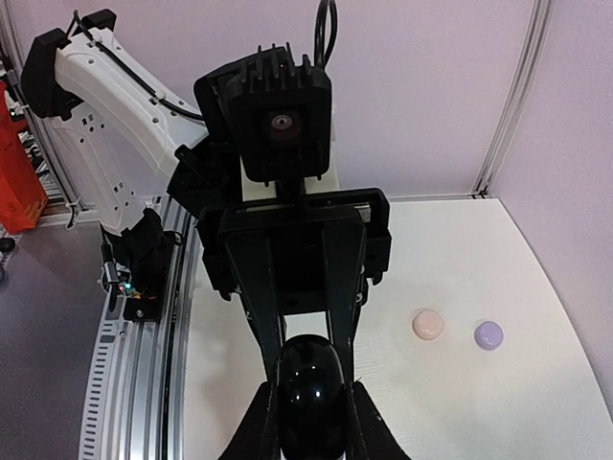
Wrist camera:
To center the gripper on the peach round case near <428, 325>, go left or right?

From what I can see, right.

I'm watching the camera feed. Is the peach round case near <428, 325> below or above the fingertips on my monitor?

In the photo, the peach round case near <428, 325> is above the fingertips.

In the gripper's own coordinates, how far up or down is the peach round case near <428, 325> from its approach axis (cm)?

Go 25.4cm down.

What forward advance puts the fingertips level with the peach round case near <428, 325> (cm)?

Approximately 31.0cm.

